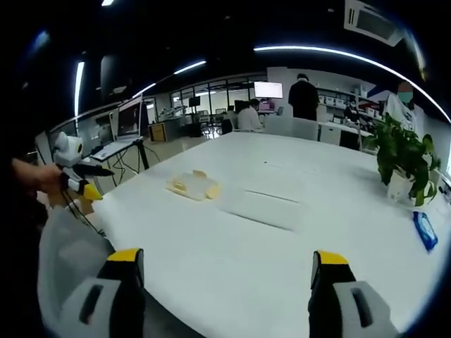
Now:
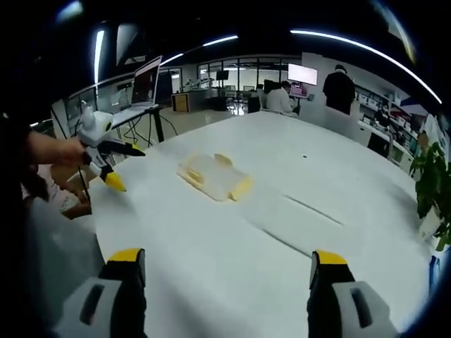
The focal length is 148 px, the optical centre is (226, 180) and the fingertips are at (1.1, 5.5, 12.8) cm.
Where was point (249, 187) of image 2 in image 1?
[220, 189]
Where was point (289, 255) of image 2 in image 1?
[258, 228]
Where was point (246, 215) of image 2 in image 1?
[220, 207]
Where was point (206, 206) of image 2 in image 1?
[189, 206]
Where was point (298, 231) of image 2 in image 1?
[262, 211]
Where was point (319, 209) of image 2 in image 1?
[280, 196]
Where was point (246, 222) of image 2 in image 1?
[220, 211]
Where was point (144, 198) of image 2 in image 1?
[137, 210]
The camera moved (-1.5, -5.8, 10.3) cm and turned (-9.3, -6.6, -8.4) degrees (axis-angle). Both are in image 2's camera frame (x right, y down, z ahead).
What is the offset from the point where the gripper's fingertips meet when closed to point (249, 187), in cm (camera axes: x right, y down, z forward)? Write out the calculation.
Same point in image 1: (220, 189)
Lens distortion: small
Corrected for the turn = (220, 189) rotated by (9.3, 6.6, 8.4) degrees = (238, 165)
Shift in y = 165 - 187 = -22 px
Pixels from centre = 165 - 180 = -15 px
Depth = (focal length · move down - pixels from centre · move ahead) / shift = (148 · (-5.8) - (-15) · 10.3) / (-22) = (-858.4 - (-154.5)) / (-22) = -703.9 / (-22) = 32.0 cm
Right of the camera = (x - centre x) · depth / focal length = (249 - 226) · 32.0 / 148 = 5.0 cm
Down from the camera = (y - centre y) · depth / focal length = (187 - 180) · 32.0 / 148 = 1.5 cm
From the fingertips = (right, down, depth) - fingertips = (5.0, 1.5, 32.0) - (1.1, 5.5, 12.8) = (3.9, -4.0, 19.2) cm
Would closing now pinch that exact spot? no
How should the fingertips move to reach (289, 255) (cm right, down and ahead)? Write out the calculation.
Same point in image 1: (258, 228)
Lens distortion: too large to triangulate
Depth ≈ 19.6 cm
Right of the camera ≈ 9.8 cm
Down from the camera ≈ 11.8 cm
From the fingertips = (right, down, depth) - fingertips = (9.8, 11.8, 19.6) - (1.1, 5.5, 12.8) = (8.7, 6.3, 6.8) cm
Would closing now pinch that exact spot? no
